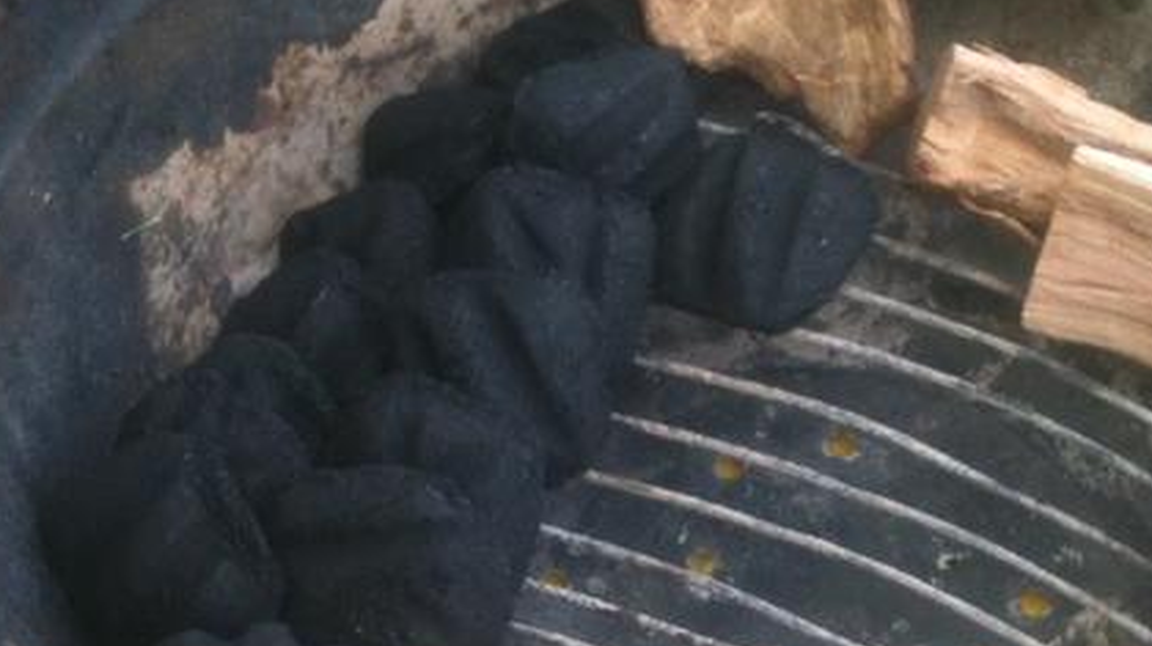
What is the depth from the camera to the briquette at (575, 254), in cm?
55.8
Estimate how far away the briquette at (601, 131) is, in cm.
57.3
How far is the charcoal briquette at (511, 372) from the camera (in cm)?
54.3
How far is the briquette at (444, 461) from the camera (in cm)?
54.3
